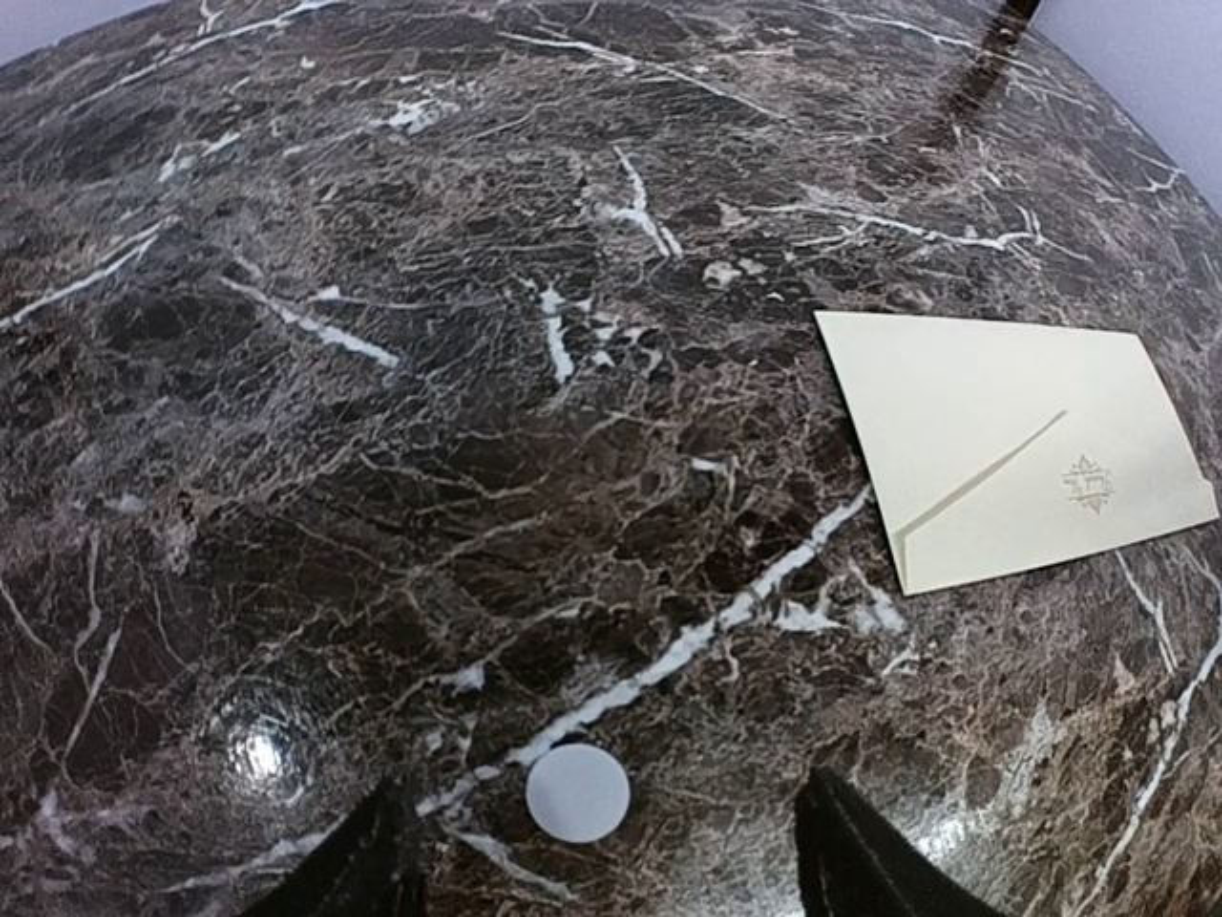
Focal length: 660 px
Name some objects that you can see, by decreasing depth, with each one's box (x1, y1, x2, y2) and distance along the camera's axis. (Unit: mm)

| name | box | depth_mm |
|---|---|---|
| cream paper envelope | [815, 311, 1218, 594] | 216 |
| white round disc | [527, 743, 630, 844] | 151 |

